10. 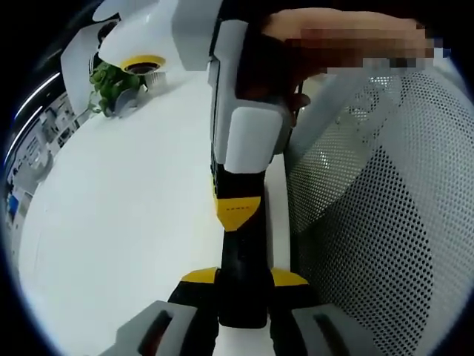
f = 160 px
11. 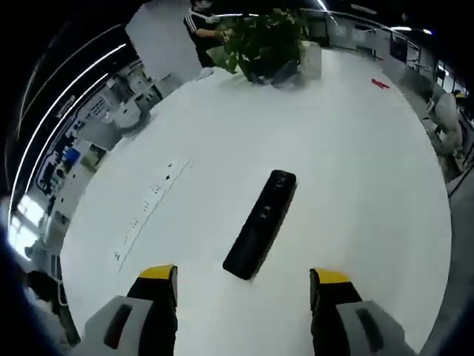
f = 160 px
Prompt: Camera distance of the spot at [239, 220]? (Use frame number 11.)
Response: Around 8.5 inches

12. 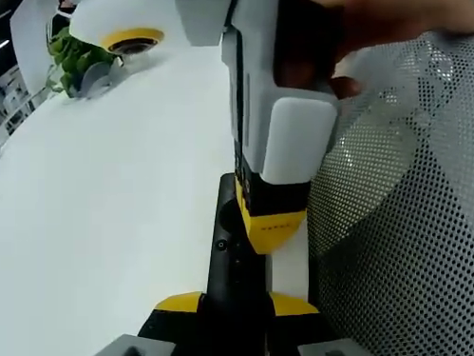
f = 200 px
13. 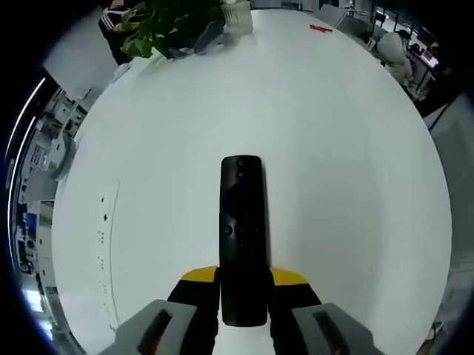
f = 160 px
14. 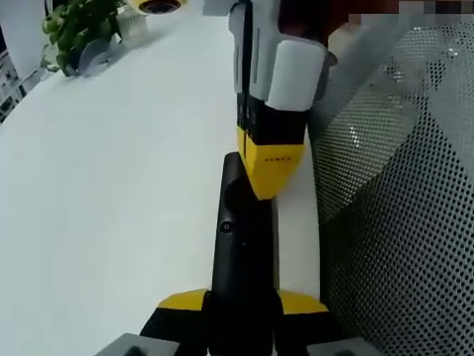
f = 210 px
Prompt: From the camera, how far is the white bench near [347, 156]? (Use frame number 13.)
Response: Around 5.8 inches

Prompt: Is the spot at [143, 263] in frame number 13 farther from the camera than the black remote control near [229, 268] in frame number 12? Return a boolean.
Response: True

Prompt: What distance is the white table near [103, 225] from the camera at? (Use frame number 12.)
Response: Around 6.2 inches

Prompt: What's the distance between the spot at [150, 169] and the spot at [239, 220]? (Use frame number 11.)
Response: Around 10.5 inches

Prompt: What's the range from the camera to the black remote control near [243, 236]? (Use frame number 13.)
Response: Around 4.5 inches

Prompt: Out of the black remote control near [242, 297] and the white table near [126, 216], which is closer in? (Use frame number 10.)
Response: The black remote control

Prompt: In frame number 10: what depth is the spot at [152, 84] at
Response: Around 16.8 inches

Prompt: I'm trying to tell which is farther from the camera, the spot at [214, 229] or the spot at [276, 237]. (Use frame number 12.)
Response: The spot at [214, 229]

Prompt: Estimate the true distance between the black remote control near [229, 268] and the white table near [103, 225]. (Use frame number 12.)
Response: Around 5.3 inches

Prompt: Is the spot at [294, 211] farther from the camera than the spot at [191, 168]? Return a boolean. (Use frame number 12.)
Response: False

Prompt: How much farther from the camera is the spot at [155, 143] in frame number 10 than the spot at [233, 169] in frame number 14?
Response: 3.1 inches

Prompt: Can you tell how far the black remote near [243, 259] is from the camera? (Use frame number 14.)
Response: Around 4.8 inches

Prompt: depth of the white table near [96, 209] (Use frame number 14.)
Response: Around 6.6 inches

